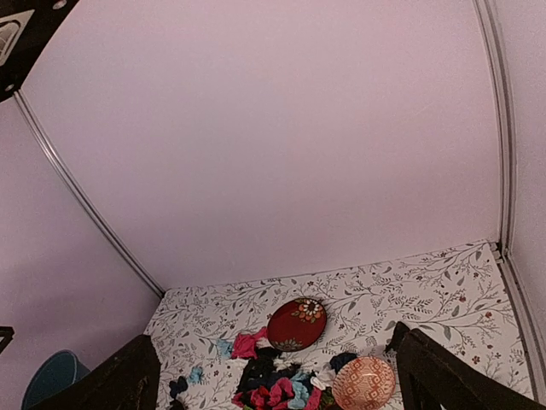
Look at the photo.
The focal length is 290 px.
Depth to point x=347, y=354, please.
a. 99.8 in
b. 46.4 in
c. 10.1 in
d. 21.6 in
d

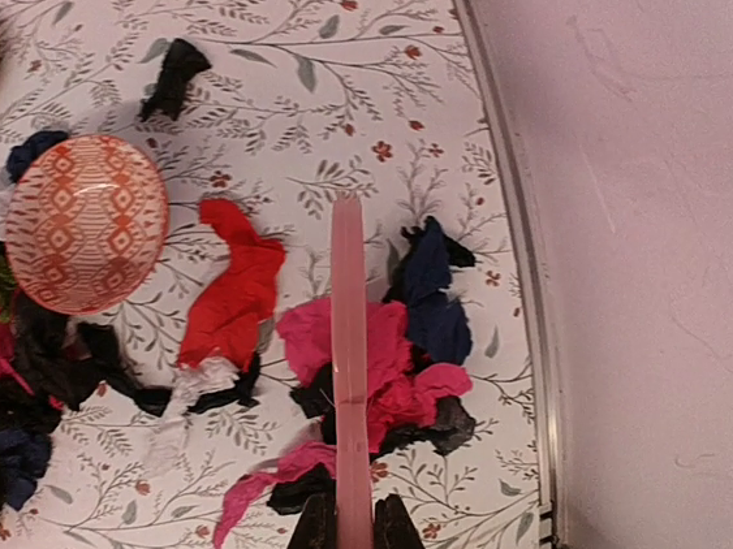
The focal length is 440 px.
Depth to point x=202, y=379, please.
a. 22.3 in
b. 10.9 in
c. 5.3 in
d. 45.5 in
b

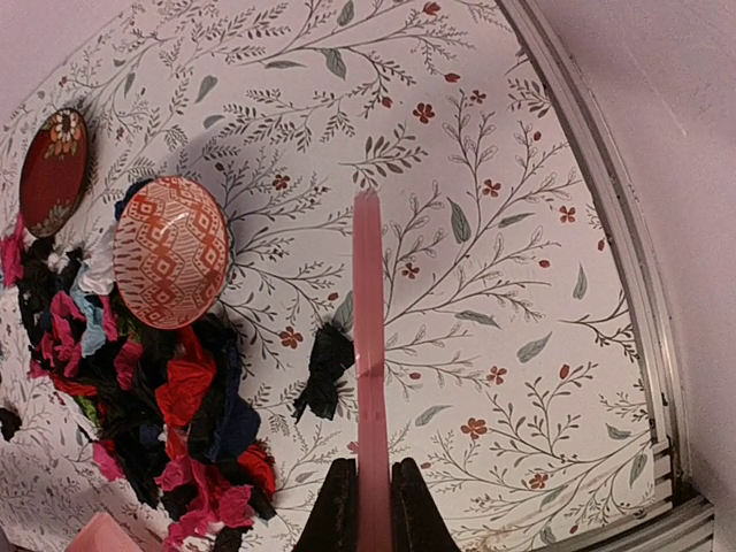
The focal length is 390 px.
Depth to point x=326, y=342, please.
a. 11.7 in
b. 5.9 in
a

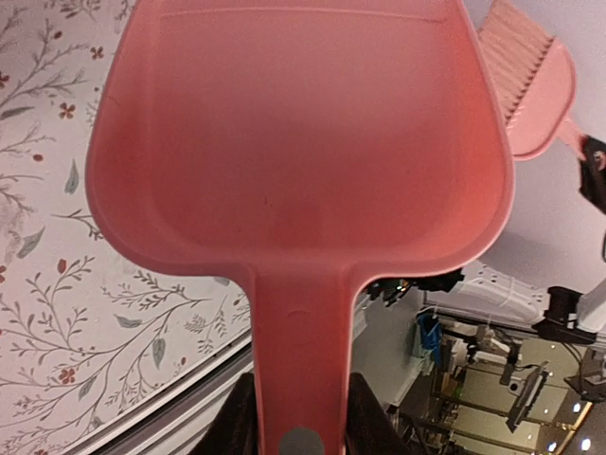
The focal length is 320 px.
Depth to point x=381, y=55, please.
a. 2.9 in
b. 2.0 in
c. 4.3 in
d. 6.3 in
c

